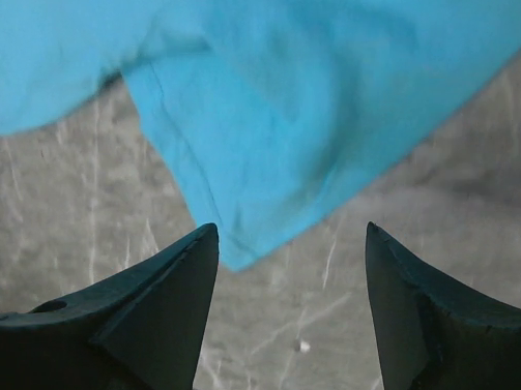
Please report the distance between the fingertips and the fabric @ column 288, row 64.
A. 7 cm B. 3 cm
A.
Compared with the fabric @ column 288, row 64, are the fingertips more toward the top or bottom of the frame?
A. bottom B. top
A.
